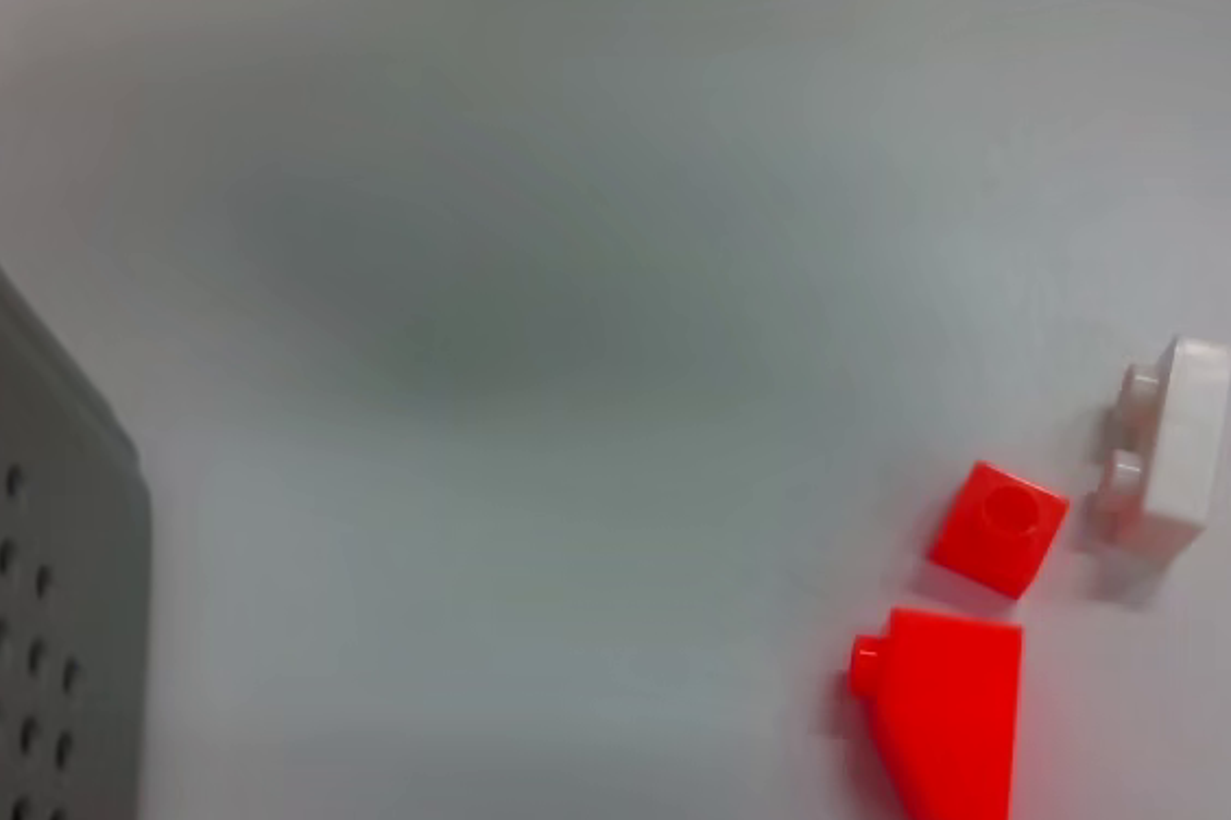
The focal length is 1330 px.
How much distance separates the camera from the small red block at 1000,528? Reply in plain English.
It's 8.1 in away.
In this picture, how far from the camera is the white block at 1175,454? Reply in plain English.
Maybe 7.9 in.
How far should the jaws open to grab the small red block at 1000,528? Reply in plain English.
I'd put it at 0.6 in.
